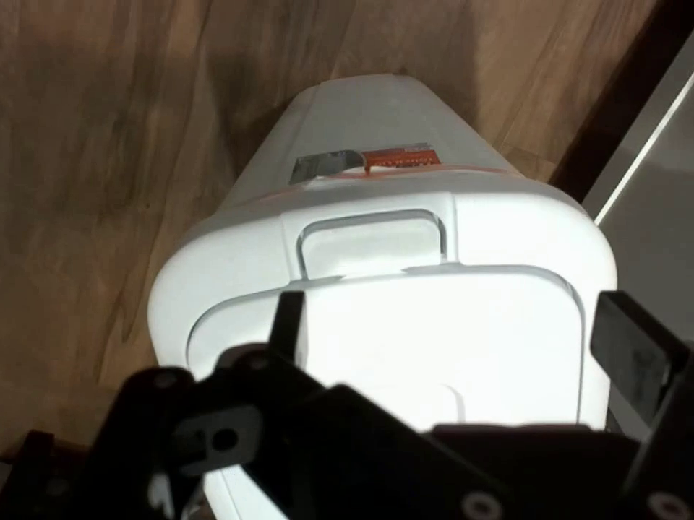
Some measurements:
Operator: camera to the lid at <394, 318> longer than camera to point <322, 167>? Return a boolean.
Robot: False
Operator: From where this photo was taken, how far away is point <314, 345>?
Robot: ~35.0 cm.
Operator: Estimate the camera's range to point <3, 352>.
Robot: ~110.5 cm.
Operator: What's the depth of point <502, 320> in this frame?
Robot: ~33.9 cm.
Operator: Which is farther from the spot the photo was taken from, point <295, 66> or point <410, 135>?
Robot: Point <295, 66>.
Operator: From where this photo was taken, how far away is point <622, 157>?
Robot: ~73.1 cm.
